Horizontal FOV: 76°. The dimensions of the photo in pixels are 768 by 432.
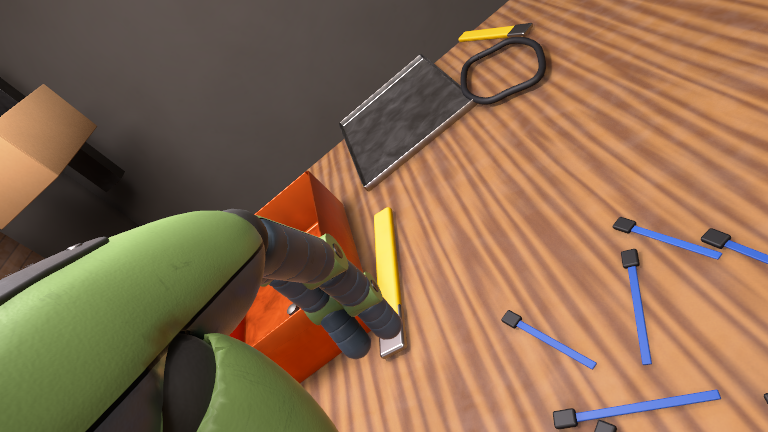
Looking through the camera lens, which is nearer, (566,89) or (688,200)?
(688,200)

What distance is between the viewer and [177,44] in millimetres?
2215

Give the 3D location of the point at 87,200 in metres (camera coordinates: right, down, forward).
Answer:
(-1.446, -0.076, 2.402)

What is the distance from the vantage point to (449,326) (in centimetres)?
75.7

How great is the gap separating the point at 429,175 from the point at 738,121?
550mm

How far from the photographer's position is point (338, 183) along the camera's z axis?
1313 millimetres

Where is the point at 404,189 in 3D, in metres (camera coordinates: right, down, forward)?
(0.045, -0.059, 1.088)

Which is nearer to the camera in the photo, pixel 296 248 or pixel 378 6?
pixel 296 248

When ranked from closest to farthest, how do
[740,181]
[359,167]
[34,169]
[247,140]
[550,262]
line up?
1. [740,181]
2. [550,262]
3. [359,167]
4. [34,169]
5. [247,140]

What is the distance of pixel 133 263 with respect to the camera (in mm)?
81

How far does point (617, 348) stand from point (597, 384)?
49mm

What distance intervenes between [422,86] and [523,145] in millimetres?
518

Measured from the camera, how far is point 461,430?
0.633 meters

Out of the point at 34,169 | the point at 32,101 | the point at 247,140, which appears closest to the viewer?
the point at 34,169

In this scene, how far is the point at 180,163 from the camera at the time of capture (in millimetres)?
2494

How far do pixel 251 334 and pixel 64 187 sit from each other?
5.833 ft

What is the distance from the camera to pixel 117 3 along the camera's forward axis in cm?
208.7

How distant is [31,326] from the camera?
61mm

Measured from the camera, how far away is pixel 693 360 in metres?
0.518

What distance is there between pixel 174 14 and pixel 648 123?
2.056 metres

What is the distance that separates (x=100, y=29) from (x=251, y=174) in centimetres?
92.0

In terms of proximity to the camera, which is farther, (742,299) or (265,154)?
(265,154)

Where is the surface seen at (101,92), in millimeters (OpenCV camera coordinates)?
(-1290, -564, 2249)
